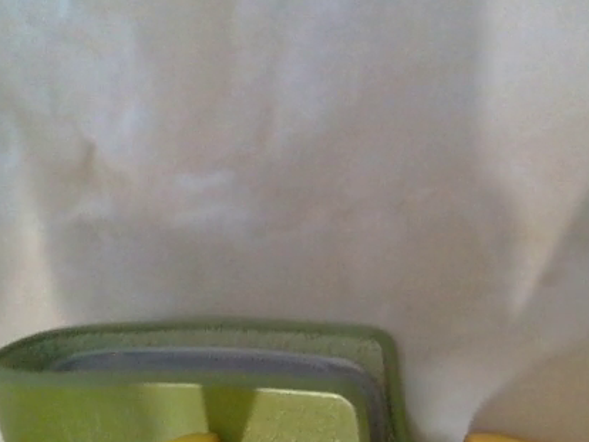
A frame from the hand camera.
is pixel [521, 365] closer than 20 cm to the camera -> yes
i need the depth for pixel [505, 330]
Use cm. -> 8.0 cm or so.
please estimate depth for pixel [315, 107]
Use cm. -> The depth is 8.9 cm.
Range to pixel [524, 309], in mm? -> It's roughly 78 mm from the lens.
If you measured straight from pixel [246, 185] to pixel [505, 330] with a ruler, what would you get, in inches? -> ~2.0 in
